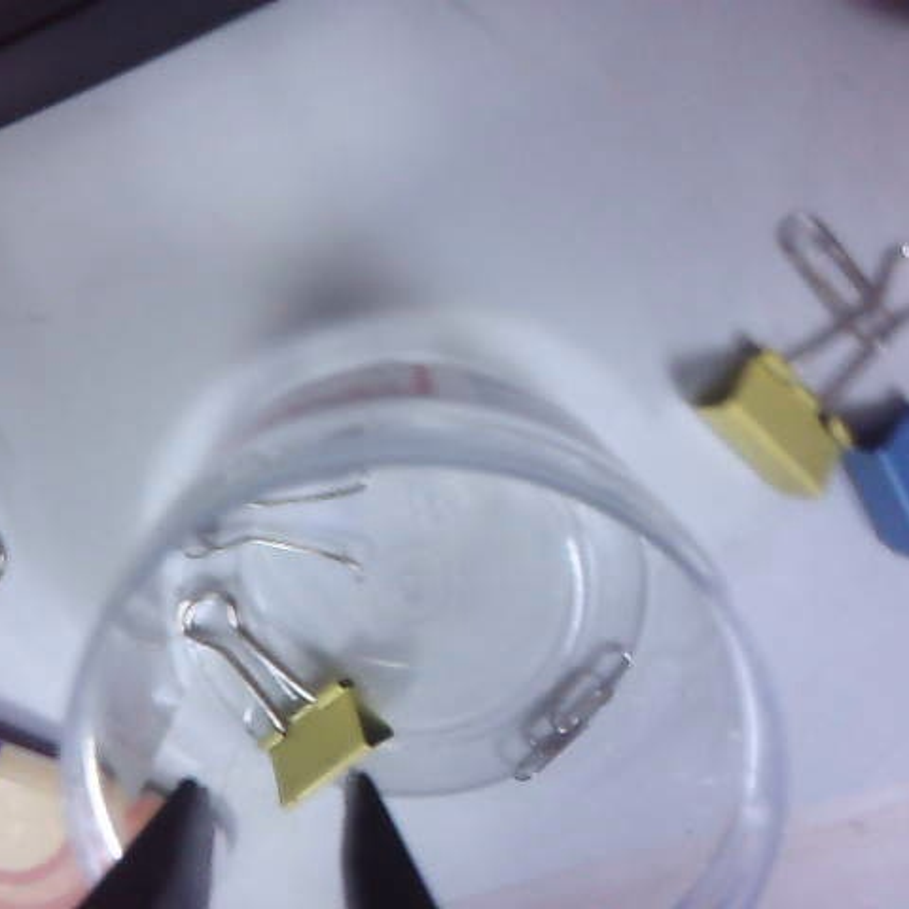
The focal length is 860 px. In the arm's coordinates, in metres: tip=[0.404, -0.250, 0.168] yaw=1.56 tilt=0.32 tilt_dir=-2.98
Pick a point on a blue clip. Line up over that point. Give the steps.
Blue clip: pixel (902, 478)
Spot straight below the gripper: (343, 564)
Error right in the image ≈ 0.103 m
Error up in the image ≈ 0.024 m
Image right, in the arm's axes = (cos(yaw), sin(yaw)) = (cos(1.56), sin(1.56)) = (0.011, 1.000)
Image up, in the arm's axes = (-sin(yaw), cos(yaw)) = (-1.000, 0.011)
Move = error right · image right + error up · image up = 0.103 · (0.011, 1.000) + 0.024 · (-1.000, 0.011) = (-0.023, 0.103) m
Goal = tip + move = (0.404, -0.250) + (-0.023, 0.103) = (0.381, -0.147) m
Distance to move = √((-0.023)² + 0.103²) = 0.106 m
Already lined up (within 0.02 m)? 0.106 ≥ 0.02, so no
